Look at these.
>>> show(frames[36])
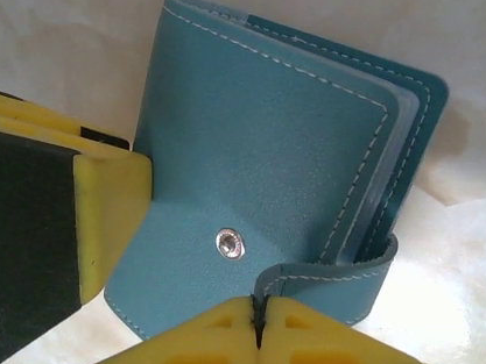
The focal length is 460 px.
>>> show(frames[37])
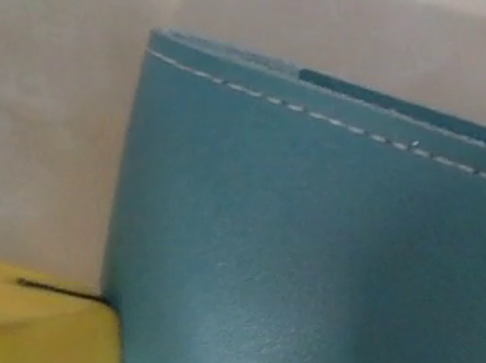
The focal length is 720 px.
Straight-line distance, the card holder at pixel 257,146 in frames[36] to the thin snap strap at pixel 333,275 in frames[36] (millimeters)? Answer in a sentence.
The straight-line distance between the card holder at pixel 257,146 in frames[36] and the thin snap strap at pixel 333,275 in frames[36] is 34 millimetres.

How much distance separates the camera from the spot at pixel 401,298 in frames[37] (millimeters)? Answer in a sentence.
The spot at pixel 401,298 in frames[37] is at a depth of 92 millimetres.

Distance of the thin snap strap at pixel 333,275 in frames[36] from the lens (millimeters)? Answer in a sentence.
In camera coordinates, the thin snap strap at pixel 333,275 in frames[36] has a depth of 100 millimetres.

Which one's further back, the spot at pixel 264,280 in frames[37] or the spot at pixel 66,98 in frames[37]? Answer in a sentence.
Of the spot at pixel 264,280 in frames[37] and the spot at pixel 66,98 in frames[37], the more remote from the camera is the spot at pixel 66,98 in frames[37].

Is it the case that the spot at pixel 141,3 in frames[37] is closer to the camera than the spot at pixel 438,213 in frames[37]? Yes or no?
no

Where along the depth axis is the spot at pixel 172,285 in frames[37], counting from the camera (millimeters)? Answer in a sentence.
Along the camera's viewing axis, the spot at pixel 172,285 in frames[37] is 107 millimetres out.

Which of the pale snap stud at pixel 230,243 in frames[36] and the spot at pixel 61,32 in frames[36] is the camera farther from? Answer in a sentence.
Between the spot at pixel 61,32 in frames[36] and the pale snap stud at pixel 230,243 in frames[36], the one that lies farther from the camera is the spot at pixel 61,32 in frames[36].

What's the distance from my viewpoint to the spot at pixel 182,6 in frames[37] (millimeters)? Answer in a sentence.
The spot at pixel 182,6 in frames[37] has a depth from the camera of 123 millimetres.

